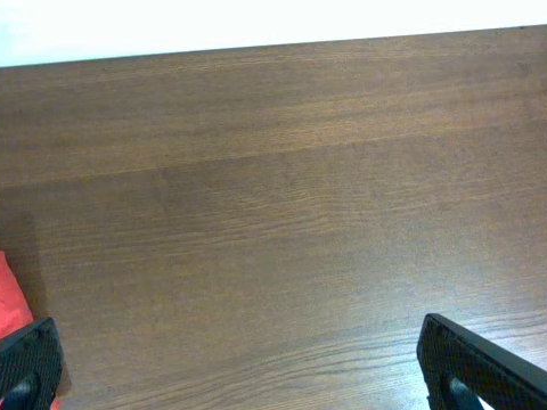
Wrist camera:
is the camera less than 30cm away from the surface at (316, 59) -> no
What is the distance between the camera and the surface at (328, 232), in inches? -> Around 18in.
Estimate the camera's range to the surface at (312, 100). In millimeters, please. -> The surface at (312, 100) sits about 483mm away.
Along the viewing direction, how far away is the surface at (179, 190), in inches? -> Its depth is about 17in.
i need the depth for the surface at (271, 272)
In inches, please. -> About 17in.
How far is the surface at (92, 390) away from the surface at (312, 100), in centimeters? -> Around 42cm, point to point.
